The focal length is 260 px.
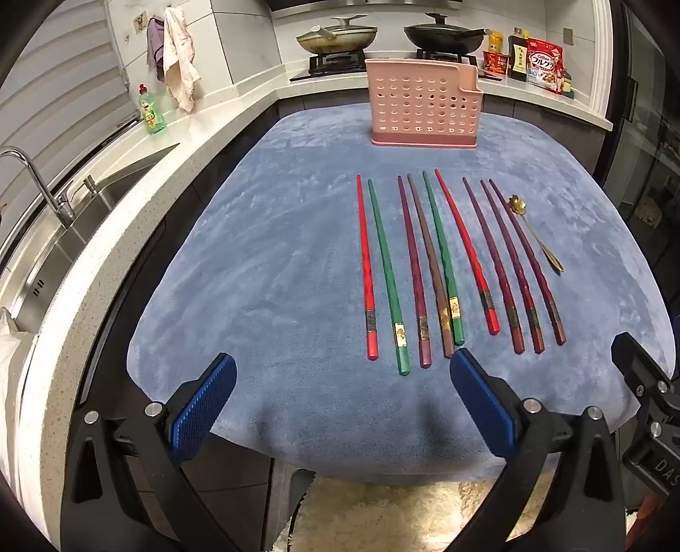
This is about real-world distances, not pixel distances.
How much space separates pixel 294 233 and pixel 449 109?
31.0 cm

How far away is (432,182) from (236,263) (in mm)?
256

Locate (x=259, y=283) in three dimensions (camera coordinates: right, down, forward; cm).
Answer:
(-7.7, 0.7, 24.0)

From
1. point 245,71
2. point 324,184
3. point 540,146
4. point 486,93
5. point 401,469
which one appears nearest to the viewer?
point 401,469

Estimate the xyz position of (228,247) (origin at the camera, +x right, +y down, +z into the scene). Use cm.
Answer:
(-12.7, -3.2, 27.7)

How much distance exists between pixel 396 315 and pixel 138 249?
1.078ft

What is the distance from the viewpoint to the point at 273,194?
13.06 inches

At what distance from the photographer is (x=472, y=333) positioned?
18.3 cm

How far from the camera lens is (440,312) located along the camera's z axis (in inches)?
7.68

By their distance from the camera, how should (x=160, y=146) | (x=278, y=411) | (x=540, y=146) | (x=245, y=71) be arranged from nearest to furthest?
(x=278, y=411)
(x=540, y=146)
(x=160, y=146)
(x=245, y=71)

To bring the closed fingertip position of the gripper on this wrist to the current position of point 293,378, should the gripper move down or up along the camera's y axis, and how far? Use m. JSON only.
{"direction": "down", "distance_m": 0.041}

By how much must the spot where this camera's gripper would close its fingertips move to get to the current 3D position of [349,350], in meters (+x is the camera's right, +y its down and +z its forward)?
(0.007, 0.021, 0.059)

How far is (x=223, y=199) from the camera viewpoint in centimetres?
34.8

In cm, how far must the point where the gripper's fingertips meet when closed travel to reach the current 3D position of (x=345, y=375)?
6.0

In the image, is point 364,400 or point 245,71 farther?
point 245,71

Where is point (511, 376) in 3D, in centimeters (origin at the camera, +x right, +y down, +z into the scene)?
(12.9, 7.6, 15.6)

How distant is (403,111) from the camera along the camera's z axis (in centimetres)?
34.0

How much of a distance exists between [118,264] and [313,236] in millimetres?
250

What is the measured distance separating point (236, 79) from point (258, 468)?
1204 millimetres

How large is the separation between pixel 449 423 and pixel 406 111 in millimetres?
405

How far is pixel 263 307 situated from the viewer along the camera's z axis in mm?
222

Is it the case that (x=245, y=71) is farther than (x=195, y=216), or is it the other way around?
(x=245, y=71)

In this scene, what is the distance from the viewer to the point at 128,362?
20.2cm

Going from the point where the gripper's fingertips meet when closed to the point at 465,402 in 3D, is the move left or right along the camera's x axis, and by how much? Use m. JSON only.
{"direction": "right", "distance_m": 0.053}

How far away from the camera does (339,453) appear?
5.71 inches

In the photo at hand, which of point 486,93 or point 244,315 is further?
point 486,93

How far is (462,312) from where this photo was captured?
0.641 ft
